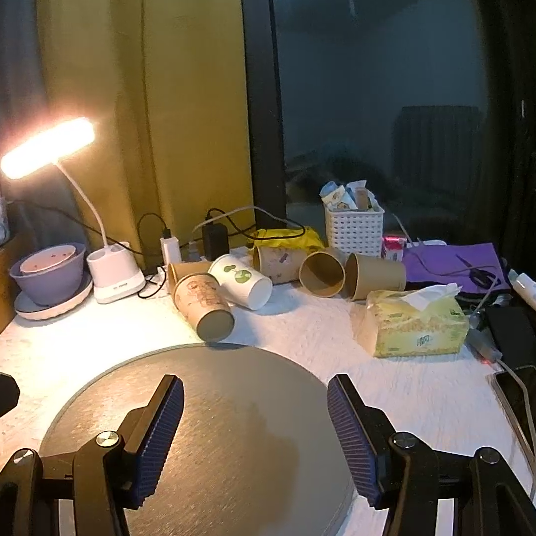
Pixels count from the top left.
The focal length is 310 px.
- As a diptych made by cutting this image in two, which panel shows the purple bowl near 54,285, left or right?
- left
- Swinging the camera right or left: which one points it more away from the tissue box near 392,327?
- left
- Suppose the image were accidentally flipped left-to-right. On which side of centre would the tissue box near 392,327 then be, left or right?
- left
